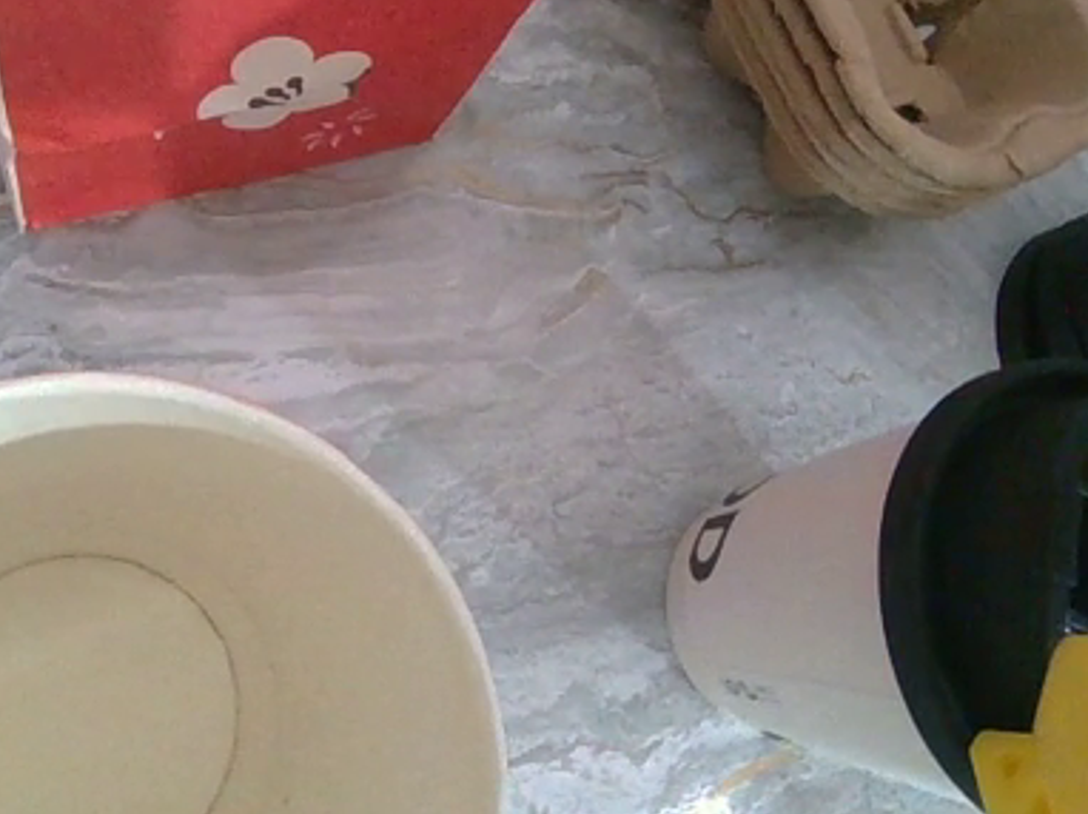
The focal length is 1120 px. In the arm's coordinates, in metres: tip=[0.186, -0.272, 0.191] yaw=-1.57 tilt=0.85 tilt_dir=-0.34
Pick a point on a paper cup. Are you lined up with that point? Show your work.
Paper cup: pixel (212, 693)
Where the gripper would land if lowered vertically: (253, 685)
Gap right in the image ≈ -0.003 m
Gap up in the image ≈ -0.002 m
Image right, in the arm's axes = (cos(yaw), sin(yaw)) = (cos(-1.57), sin(-1.57)) = (0.001, -1.000)
Image up, in the arm's axes = (-sin(yaw), cos(yaw)) = (1.000, 0.001)
Move = gap right · image right + gap up · image up = -0.003 · (0.001, -1.000) + (-0.002) · (1.000, 0.001) = (-0.002, 0.003) m
Goal = tip + move = (0.186, -0.272) + (-0.002, 0.003) = (0.184, -0.269) m
Length of the move = √((-0.002)² + 0.003²) = 0.004 m
Lined up (within 0.02 m)? 0.004 < 0.02, so yes
